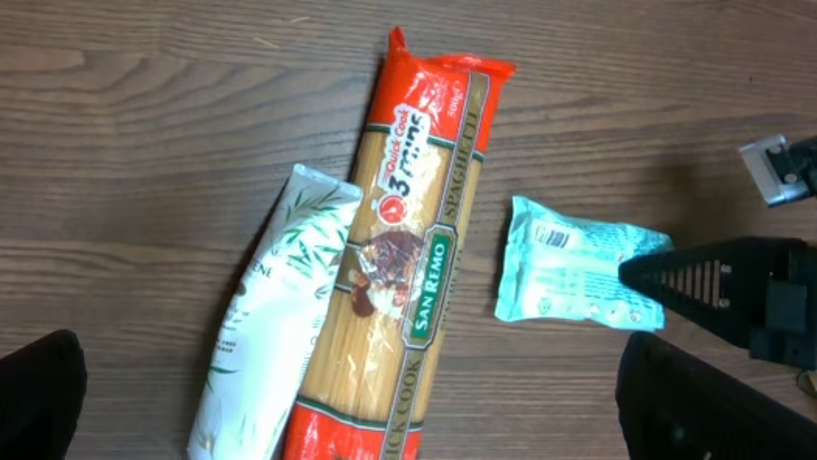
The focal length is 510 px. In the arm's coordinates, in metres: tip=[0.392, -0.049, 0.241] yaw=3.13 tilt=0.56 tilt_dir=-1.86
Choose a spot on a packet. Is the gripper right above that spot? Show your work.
Packet: pixel (567, 252)
Where the gripper would land: (285, 266)
Gap right in the image ≈ 0.202 m
Gap up in the image ≈ 0.005 m
Image right, in the arm's axes = (cos(yaw), sin(yaw)) = (cos(3.13), sin(3.13)) = (-1.000, 0.012)
Image up, in the arm's axes = (-sin(yaw), cos(yaw)) = (-0.012, -1.000)
Move = gap right * image right + gap up * image up = 0.202 * (-1.000, 0.012) + 0.005 * (-0.012, -1.000) = (-0.202, -0.003) m
New position = tip + move = (0.392, -0.049) + (-0.202, -0.003) = (0.190, -0.052) m
Distance to move = sqrt((-0.202)^2 + (-0.003)^2) = 0.202 m
Lined up (within 0.02 m)? 0.202 >= 0.02, so no
